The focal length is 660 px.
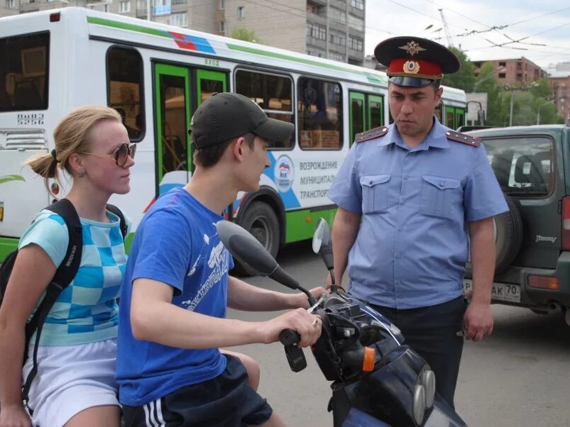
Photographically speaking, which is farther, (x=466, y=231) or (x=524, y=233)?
(x=524, y=233)

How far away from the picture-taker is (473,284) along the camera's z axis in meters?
2.85

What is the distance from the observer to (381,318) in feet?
6.47

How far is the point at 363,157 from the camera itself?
9.89ft

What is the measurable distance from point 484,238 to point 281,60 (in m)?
7.13

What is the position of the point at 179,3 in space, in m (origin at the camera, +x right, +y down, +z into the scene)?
(-11.54, -22.96, 71.49)

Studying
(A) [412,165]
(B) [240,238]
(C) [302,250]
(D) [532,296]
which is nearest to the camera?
(B) [240,238]

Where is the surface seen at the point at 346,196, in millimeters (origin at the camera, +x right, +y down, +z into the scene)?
(288, -78, 3070)

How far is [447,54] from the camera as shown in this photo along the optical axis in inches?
111

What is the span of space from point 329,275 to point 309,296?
12.1 inches

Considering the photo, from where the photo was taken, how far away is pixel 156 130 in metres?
7.58

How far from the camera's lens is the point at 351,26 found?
77.0m

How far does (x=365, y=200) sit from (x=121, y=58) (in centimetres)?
497

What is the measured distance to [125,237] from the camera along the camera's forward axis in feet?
8.09

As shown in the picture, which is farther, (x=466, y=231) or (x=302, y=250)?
(x=302, y=250)

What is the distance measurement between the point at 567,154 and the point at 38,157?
4.27m

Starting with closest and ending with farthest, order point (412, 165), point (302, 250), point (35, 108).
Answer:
point (412, 165) < point (35, 108) < point (302, 250)

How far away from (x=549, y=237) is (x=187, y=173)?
4325mm

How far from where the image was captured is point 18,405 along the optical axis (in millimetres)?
2003

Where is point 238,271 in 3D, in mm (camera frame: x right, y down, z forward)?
(-616, 772, 8756)

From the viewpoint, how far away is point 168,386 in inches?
69.0

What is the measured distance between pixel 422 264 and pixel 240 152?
3.87 ft

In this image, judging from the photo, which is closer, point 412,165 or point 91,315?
point 91,315
